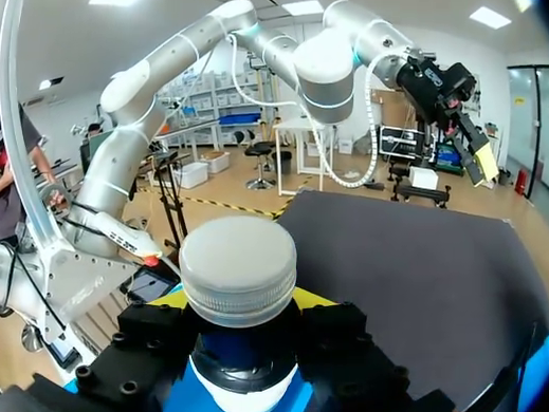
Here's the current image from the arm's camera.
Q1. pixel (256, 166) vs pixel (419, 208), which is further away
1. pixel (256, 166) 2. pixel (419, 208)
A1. 1. pixel (256, 166)

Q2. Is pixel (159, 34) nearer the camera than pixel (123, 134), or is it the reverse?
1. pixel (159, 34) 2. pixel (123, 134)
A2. 2. pixel (123, 134)

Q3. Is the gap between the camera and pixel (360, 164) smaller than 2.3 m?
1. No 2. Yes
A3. 1. No

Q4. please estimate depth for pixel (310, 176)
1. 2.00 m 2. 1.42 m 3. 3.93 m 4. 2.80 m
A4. 4. 2.80 m

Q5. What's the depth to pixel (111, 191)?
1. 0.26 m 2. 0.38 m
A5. 2. 0.38 m

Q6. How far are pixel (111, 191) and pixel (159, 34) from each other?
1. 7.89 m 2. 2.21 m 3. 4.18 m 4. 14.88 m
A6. 3. 4.18 m

